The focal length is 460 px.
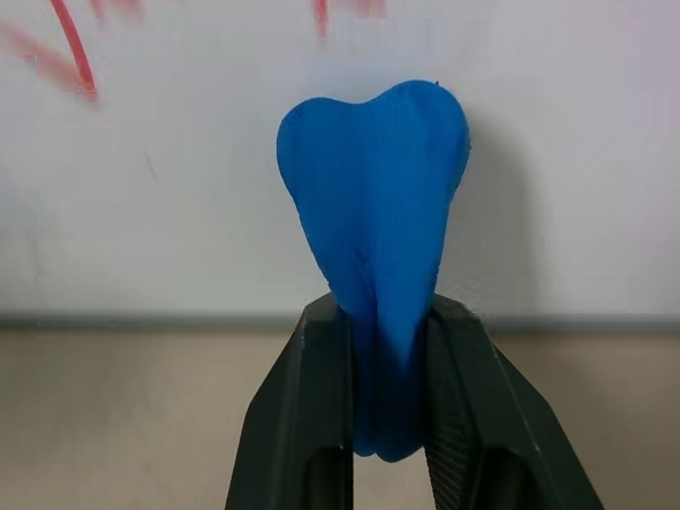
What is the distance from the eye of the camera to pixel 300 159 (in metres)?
0.087

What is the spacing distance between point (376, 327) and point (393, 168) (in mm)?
30

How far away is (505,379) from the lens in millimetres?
67

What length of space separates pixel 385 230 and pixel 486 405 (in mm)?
35

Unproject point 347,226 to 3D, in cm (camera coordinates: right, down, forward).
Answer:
(0.1, -0.5, 8.5)

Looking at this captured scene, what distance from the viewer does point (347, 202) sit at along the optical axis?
0.282ft

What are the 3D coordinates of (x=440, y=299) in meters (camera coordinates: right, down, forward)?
(0.019, 0.008, 0.086)

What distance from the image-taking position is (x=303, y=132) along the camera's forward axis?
8.9 cm

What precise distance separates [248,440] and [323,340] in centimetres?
2.0

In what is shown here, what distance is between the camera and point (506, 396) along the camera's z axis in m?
0.065

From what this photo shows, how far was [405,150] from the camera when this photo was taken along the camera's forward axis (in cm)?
8.7

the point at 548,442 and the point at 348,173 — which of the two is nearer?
the point at 548,442

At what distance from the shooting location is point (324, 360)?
7.0 centimetres

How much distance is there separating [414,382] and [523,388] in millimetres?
19

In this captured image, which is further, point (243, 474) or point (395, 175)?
point (395, 175)

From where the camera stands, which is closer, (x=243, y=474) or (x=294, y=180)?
(x=243, y=474)

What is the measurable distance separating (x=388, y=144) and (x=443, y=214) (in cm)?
1.7

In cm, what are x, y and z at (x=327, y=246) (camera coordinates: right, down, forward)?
(-0.2, -0.1, 8.4)

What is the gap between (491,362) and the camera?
6.9 centimetres

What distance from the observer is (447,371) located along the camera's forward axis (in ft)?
0.229
